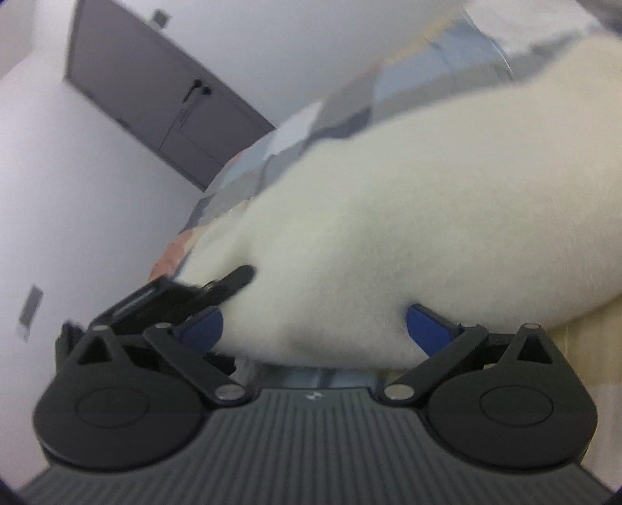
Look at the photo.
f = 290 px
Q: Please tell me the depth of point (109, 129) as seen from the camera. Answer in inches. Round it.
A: 59
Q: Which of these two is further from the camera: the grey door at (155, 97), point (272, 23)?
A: grey door at (155, 97)
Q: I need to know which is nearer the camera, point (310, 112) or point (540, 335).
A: point (540, 335)
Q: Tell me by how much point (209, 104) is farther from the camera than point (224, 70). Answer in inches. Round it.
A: 8
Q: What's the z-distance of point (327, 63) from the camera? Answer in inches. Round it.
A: 40
